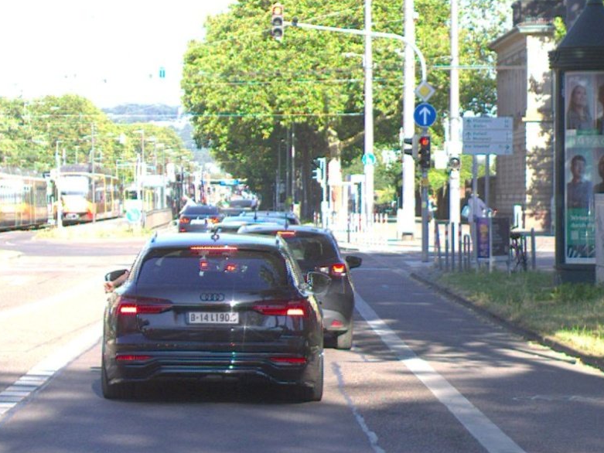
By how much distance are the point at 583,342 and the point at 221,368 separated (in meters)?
10.7

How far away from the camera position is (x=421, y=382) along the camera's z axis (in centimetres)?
2551

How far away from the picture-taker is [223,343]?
21.8 metres

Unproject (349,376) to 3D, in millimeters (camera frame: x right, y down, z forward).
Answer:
(468, 1469, 26187)

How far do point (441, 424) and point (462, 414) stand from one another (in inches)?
44.3

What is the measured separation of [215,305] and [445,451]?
4.21 m

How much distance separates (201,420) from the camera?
20.3 meters

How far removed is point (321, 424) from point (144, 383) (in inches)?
107

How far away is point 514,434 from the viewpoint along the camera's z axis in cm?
1944

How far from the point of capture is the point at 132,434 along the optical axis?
62.2 ft

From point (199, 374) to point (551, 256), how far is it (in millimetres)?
33651

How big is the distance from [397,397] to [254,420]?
10.6 feet

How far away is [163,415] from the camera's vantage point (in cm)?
2057

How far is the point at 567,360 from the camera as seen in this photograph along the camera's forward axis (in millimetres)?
29368

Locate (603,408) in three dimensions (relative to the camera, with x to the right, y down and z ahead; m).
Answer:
(2.53, 1.52, 22.20)

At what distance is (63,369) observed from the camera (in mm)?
26259

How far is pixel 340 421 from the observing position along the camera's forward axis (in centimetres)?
2051

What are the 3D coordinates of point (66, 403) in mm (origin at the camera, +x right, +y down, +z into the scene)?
(-1952, 1457, 22034)
